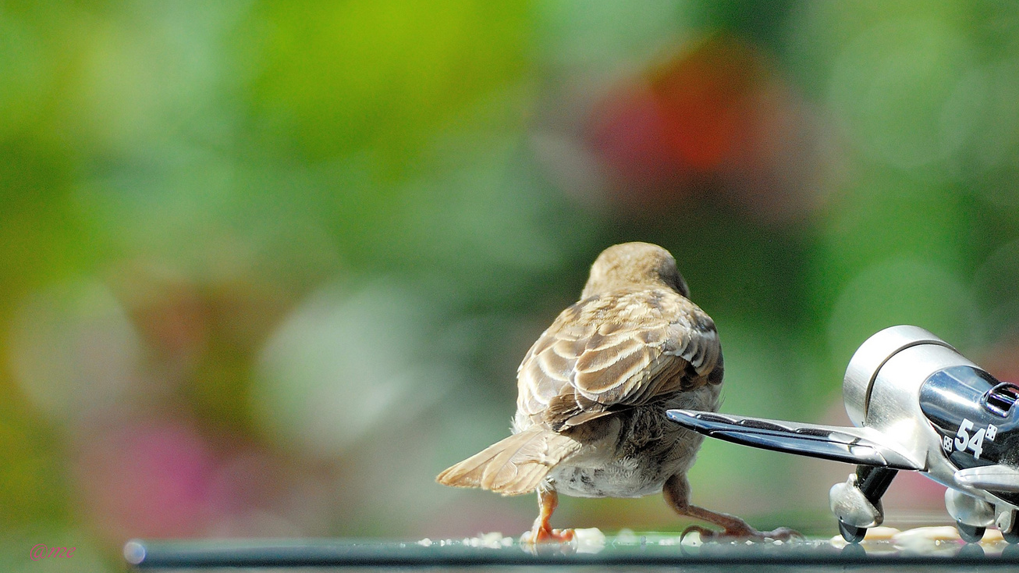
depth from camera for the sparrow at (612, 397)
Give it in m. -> 0.54
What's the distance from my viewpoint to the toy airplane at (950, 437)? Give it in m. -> 0.48
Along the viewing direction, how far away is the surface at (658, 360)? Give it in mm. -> 556
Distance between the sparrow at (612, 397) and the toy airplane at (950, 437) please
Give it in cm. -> 12
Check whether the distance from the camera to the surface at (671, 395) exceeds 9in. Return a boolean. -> true
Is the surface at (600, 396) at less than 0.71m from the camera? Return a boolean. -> true
